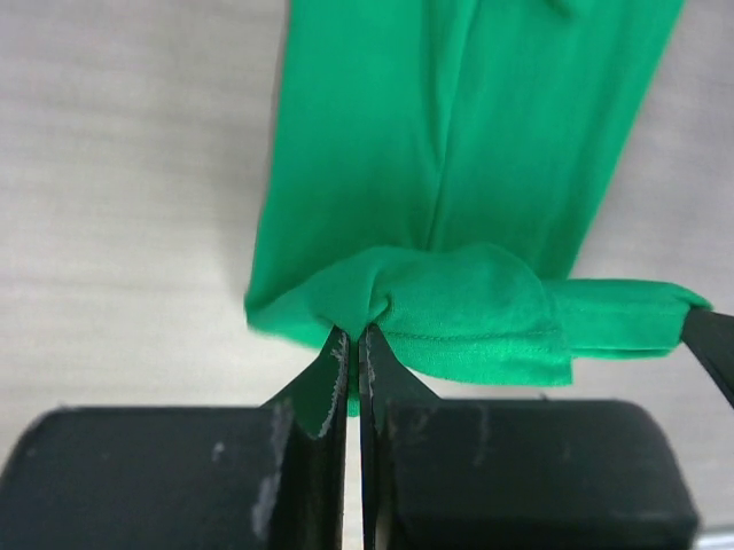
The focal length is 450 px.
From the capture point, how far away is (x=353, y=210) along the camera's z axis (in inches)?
9.54

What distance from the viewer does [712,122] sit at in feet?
0.946

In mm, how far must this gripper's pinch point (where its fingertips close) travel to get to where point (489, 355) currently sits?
49

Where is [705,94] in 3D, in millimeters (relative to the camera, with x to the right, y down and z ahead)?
(212, -115, 280)

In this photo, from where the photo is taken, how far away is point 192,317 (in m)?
0.252

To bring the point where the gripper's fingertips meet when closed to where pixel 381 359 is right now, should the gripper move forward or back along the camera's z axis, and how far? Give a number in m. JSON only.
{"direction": "back", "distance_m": 0.041}

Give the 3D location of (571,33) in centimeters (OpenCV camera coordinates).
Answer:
(11.0, -13.2, 24.1)

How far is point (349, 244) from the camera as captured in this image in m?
0.247

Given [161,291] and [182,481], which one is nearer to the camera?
[182,481]

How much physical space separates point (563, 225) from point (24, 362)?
1.050 feet

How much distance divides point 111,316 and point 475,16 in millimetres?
247

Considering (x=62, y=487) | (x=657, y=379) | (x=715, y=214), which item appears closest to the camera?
(x=62, y=487)

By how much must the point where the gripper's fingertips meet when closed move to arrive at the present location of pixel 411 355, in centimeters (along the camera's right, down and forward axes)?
(1.8, 0.9, 0.8)

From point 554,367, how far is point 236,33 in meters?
0.200

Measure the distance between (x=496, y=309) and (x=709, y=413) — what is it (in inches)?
14.55

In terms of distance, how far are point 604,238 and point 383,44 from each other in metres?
0.193

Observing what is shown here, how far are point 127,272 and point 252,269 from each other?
0.210 ft

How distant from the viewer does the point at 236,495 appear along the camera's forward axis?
0.098 ft

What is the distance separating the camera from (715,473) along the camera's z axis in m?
0.435

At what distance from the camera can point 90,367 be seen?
0.248m

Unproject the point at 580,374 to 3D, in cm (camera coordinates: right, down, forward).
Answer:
(16.2, 7.4, 34.2)

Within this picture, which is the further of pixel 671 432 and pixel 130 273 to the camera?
pixel 671 432

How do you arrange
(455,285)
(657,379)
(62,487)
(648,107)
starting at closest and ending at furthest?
1. (62,487)
2. (455,285)
3. (648,107)
4. (657,379)

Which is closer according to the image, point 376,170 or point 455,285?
point 455,285

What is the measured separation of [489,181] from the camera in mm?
261

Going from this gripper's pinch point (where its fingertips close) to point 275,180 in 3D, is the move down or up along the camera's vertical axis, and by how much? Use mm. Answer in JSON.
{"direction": "up", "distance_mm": 68}

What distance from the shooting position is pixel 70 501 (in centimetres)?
2.9
